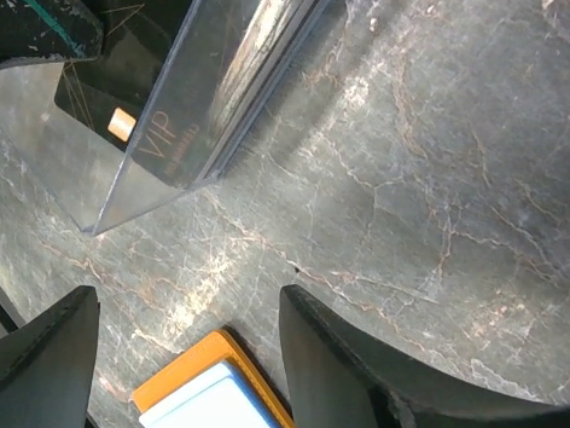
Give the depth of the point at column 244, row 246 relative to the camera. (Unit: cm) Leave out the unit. 20.8
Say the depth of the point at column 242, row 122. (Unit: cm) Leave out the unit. 18.7
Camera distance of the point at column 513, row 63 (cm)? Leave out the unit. 14.2
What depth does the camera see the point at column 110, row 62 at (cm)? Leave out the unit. 16.5
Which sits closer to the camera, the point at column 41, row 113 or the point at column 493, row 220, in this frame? point at column 493, row 220
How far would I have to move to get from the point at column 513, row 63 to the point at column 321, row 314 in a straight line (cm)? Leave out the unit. 8.0
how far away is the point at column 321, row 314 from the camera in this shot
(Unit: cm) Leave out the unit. 11.9
